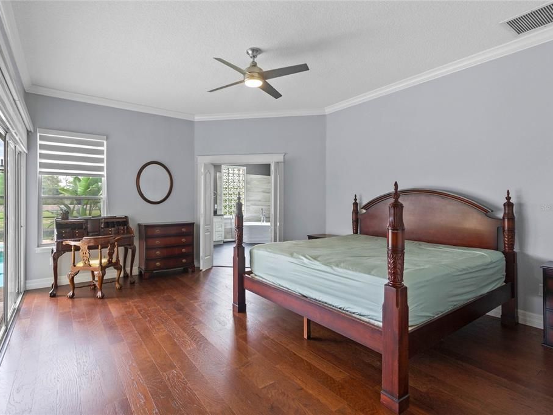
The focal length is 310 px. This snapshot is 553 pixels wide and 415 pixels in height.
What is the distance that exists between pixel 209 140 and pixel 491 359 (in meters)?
4.97

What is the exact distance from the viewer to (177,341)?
2.73m

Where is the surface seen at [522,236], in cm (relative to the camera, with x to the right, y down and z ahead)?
(250, 30, 332)

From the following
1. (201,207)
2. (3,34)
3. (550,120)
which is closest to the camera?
(3,34)

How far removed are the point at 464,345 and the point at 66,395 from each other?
10.1 feet

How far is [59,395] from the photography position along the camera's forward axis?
1951 mm

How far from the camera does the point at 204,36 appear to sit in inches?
118

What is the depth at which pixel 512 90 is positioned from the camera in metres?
3.38

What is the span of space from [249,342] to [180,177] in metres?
3.68

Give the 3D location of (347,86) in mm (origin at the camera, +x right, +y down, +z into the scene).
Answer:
(985, -1700, 4477)

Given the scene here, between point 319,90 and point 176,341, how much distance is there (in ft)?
12.3

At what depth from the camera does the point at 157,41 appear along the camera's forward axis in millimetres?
3071

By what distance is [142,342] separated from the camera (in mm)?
2698

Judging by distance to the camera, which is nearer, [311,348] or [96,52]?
[311,348]

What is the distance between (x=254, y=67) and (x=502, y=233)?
3060 millimetres

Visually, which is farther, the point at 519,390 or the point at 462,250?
the point at 462,250

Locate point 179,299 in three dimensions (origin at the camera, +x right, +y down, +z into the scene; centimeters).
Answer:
(-122, 116, 390)

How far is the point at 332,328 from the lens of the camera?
236 centimetres

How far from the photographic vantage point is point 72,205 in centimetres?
464

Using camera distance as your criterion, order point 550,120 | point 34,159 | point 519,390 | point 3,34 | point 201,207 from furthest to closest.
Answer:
point 201,207 → point 34,159 → point 550,120 → point 3,34 → point 519,390

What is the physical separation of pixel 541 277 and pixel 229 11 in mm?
3842

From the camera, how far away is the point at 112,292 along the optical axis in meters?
4.12

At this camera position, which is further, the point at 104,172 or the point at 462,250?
the point at 104,172
